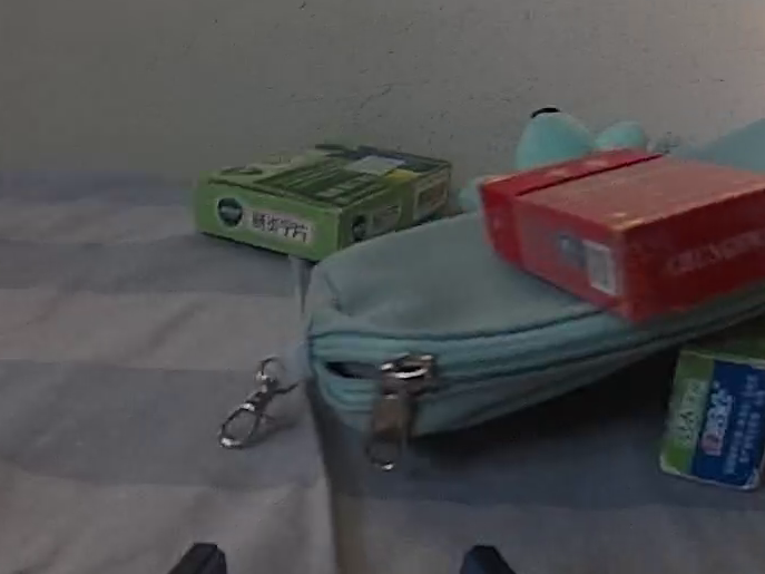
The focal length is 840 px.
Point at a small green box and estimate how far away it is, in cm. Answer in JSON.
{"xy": [313, 204], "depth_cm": 38.4}
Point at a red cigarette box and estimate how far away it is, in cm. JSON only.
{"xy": [647, 234], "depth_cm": 19.8}
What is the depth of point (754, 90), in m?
0.460
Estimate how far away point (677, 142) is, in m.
0.472
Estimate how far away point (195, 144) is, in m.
0.498
